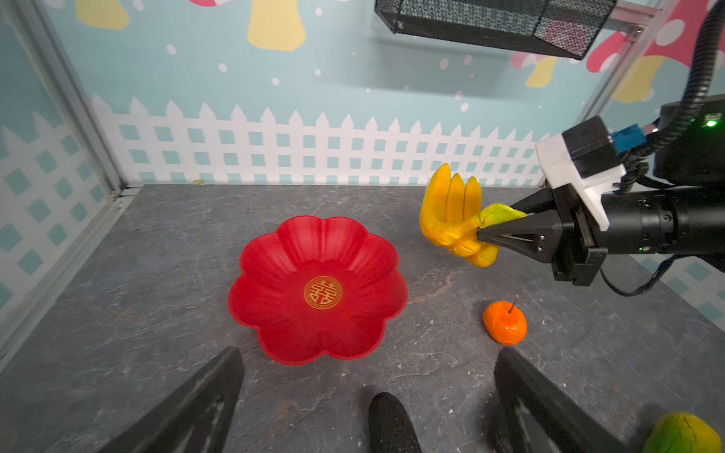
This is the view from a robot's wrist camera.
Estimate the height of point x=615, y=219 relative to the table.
0.242 m
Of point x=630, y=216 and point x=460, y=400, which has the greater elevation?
point x=630, y=216
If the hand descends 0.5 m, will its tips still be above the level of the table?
nope
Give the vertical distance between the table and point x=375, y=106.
0.176 m
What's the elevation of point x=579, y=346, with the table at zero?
0.000 m
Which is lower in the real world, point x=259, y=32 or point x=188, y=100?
point x=188, y=100
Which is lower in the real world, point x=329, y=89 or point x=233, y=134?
point x=233, y=134
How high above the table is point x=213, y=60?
0.229 m
